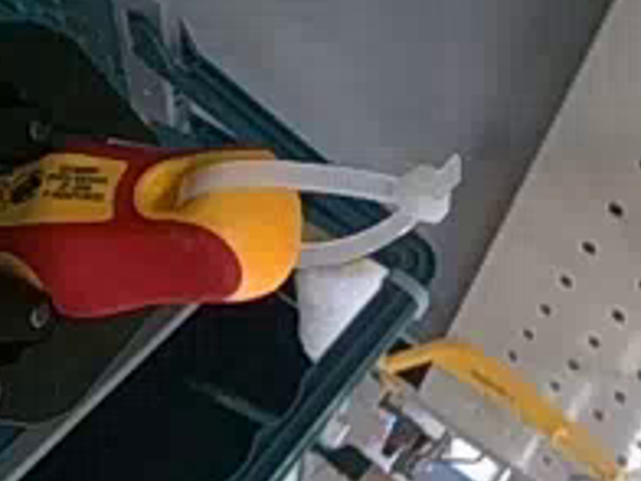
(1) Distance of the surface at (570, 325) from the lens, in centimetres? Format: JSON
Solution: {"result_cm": 34.0}
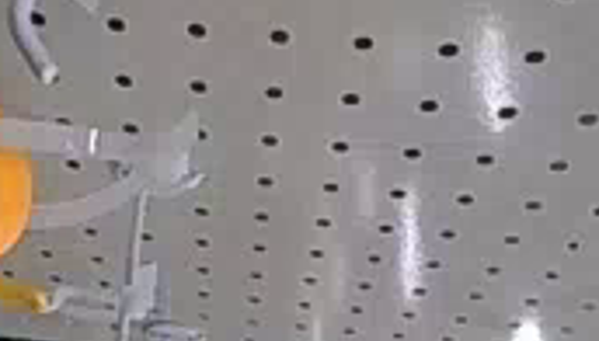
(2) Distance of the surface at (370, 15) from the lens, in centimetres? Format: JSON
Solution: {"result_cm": 25.8}
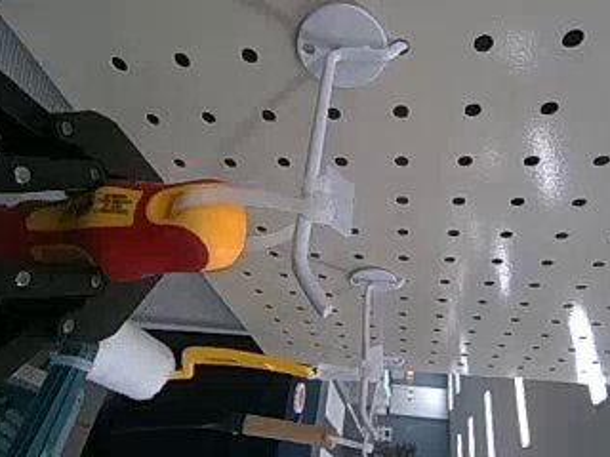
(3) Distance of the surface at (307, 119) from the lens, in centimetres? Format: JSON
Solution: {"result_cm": 18.3}
